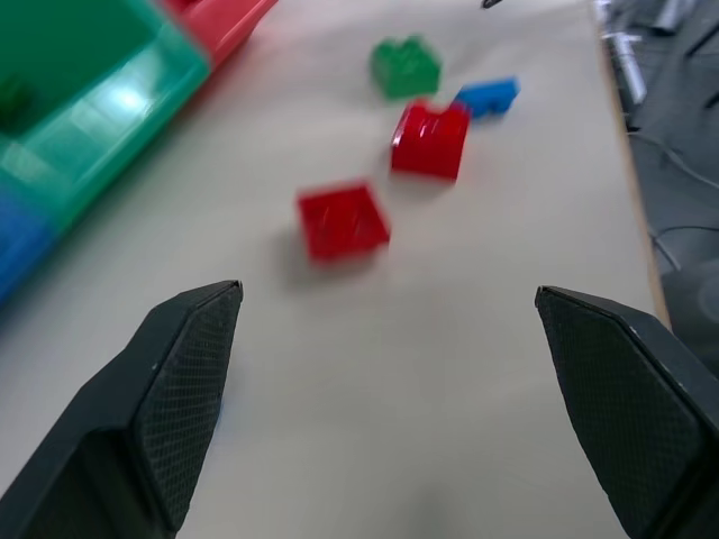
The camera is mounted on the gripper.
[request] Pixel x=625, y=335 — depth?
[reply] Roughly 2.8 inches.
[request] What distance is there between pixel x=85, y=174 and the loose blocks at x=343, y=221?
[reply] Roughly 3.9 inches.
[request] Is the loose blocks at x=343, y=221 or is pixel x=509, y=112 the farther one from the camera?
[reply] Pixel x=509, y=112.
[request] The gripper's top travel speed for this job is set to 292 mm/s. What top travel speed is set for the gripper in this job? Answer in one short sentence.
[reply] The top travel speed is set to 292 mm/s.
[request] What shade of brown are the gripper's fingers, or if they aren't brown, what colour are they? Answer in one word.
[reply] Black
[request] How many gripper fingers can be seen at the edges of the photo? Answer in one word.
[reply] Two
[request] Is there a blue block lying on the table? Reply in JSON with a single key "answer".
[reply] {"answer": "yes"}
